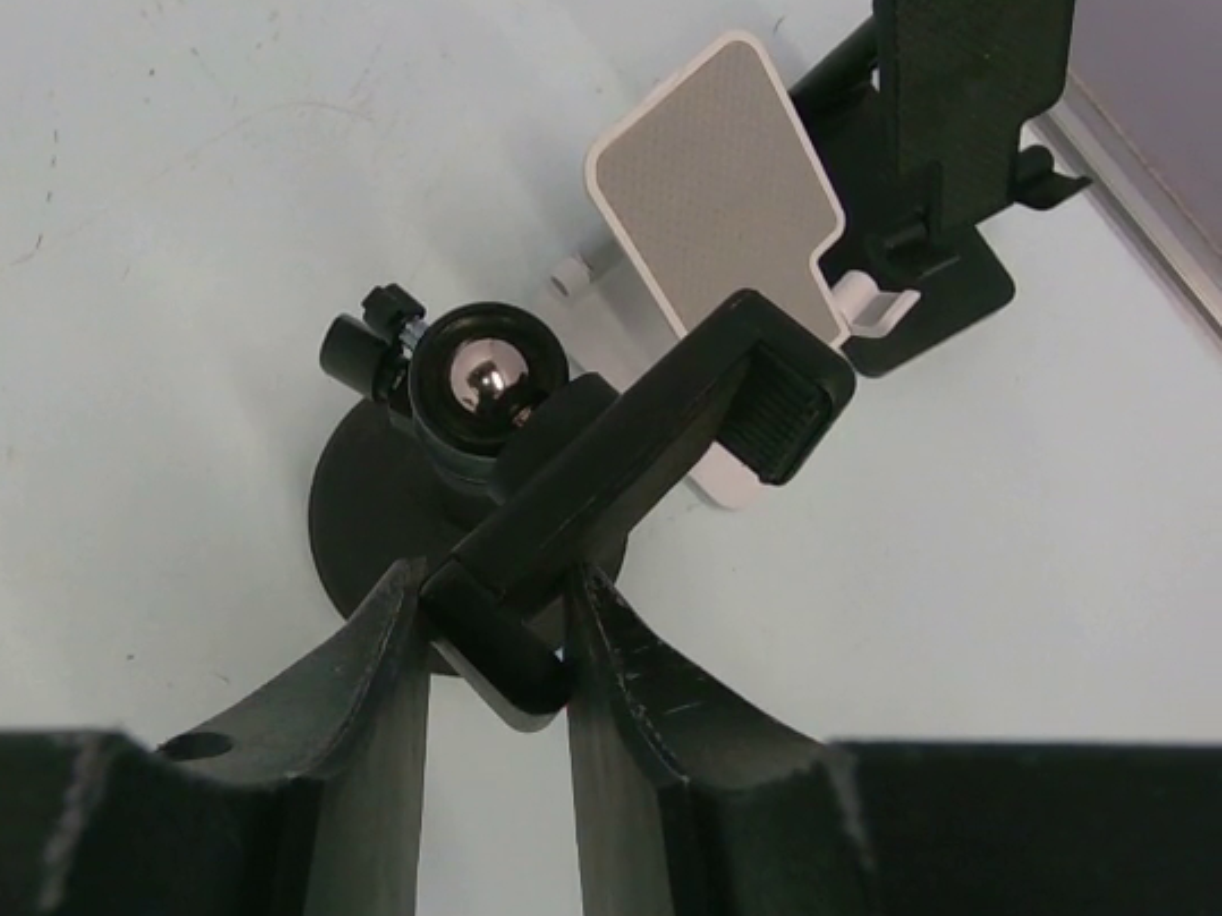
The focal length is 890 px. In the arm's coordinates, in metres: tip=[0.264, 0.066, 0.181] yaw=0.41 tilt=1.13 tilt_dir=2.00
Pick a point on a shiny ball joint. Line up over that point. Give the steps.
Shiny ball joint: pixel (481, 384)
Spot straight below the gripper: (499, 587)
Offset right in the image ≈ -0.005 m
Offset up in the image ≈ 0.043 m
Image right, in the arm's axes = (cos(yaw), sin(yaw)) = (cos(0.41), sin(0.41)) = (0.917, 0.399)
Image up, in the arm's axes = (-sin(yaw), cos(yaw)) = (-0.399, 0.917)
Move = offset right × image right + offset up × image up = -0.005 × (0.917, 0.399) + 0.043 × (-0.399, 0.917) = (-0.022, 0.037) m
Goal = tip + move = (0.264, 0.066) + (-0.022, 0.037) = (0.242, 0.103) m
Distance to move = √((-0.022)² + 0.037²) = 0.043 m
Lined up already (within 0.02 m)? 0.043 ≥ 0.02, so no
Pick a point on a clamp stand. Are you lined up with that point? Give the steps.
Clamp stand: pixel (645, 459)
Spot straight below the gripper: (499, 587)
Offset right in the image ≈ 0.023 m
Offset up in the image ≈ 0.018 m
Image right, in the arm's axes = (cos(yaw), sin(yaw)) = (cos(0.41), sin(0.41)) = (0.917, 0.399)
Image up, in the arm's axes = (-sin(yaw), cos(yaw)) = (-0.399, 0.917)
Move = offset right × image right + offset up × image up = 0.023 × (0.917, 0.399) + 0.018 × (-0.399, 0.917) = (0.014, 0.026) m
Goal = tip + move = (0.264, 0.066) + (0.014, 0.026) = (0.278, 0.092) m
Distance to move = √(0.014² + 0.026²) = 0.030 m
Lined up (within 0.02 m)? 0.030 ≥ 0.02, so no
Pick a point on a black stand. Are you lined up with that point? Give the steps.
Black stand: pixel (973, 48)
Spot straight below the gripper: (499, 587)
Offset right in the image ≈ 0.133 m
Offset up in the image ≈ 0.163 m
Image right, in the arm's axes = (cos(yaw), sin(yaw)) = (cos(0.41), sin(0.41)) = (0.917, 0.399)
Image up, in the arm's axes = (-sin(yaw), cos(yaw)) = (-0.399, 0.917)
Move = offset right × image right + offset up × image up = 0.133 × (0.917, 0.399) + 0.163 × (-0.399, 0.917) = (0.057, 0.203) m
Goal = tip + move = (0.264, 0.066) + (0.057, 0.203) = (0.321, 0.269) m
Distance to move = √(0.057² + 0.203²) = 0.211 m
Lined up (within 0.02 m)? 0.211 ≥ 0.02, so no
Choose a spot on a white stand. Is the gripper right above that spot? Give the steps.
White stand: pixel (717, 191)
Spot straight below the gripper: (499, 587)
Offset right in the image ≈ 0.056 m
Offset up in the image ≈ 0.116 m
Image right, in the arm's axes = (cos(yaw), sin(yaw)) = (cos(0.41), sin(0.41)) = (0.917, 0.399)
Image up, in the arm's axes = (-sin(yaw), cos(yaw)) = (-0.399, 0.917)
Move = offset right × image right + offset up × image up = 0.056 × (0.917, 0.399) + 0.116 × (-0.399, 0.917) = (0.005, 0.129) m
Goal = tip + move = (0.264, 0.066) + (0.005, 0.129) = (0.269, 0.195) m
Distance to move = √(0.005² + 0.129²) = 0.129 m
Lined up (within 0.02 m)? 0.129 ≥ 0.02, so no
